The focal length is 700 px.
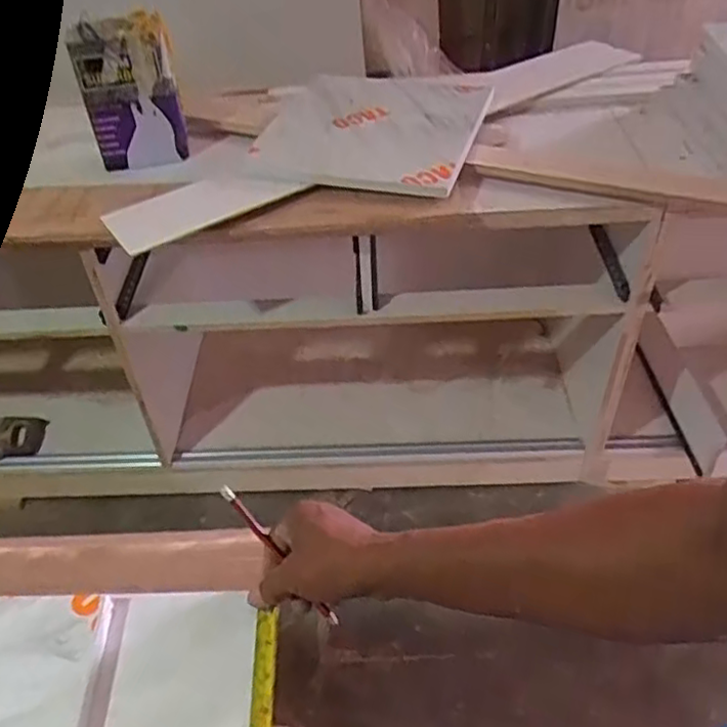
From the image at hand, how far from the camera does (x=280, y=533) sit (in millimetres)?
558

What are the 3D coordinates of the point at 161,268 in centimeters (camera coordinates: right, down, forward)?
(-46.5, -21.8, 159.6)

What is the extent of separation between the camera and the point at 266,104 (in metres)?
1.496

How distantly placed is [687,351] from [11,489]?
5.788 ft

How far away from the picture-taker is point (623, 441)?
1.596 metres

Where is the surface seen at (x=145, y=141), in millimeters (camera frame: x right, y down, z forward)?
(-437, -445, 1399)

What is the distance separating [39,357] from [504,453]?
1335 millimetres

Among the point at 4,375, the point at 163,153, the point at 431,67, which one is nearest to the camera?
the point at 163,153

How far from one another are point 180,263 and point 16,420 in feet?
2.153

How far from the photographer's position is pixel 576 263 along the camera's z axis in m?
1.420

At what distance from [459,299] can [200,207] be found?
0.507 m

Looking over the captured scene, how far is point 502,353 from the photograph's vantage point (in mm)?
1890

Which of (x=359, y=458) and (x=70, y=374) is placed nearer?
(x=359, y=458)

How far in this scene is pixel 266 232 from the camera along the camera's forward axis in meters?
1.196

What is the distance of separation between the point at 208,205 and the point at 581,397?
913 mm

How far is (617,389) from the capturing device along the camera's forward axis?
4.999ft

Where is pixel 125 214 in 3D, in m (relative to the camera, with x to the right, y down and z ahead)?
(-0.382, -0.239, 1.113)

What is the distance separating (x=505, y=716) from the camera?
1266mm

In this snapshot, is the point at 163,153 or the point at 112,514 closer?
the point at 163,153

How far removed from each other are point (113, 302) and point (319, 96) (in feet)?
2.005

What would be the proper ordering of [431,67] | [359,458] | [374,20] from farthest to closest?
[431,67]
[374,20]
[359,458]

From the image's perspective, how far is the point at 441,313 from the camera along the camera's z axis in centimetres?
134.8

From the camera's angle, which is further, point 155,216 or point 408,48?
point 408,48
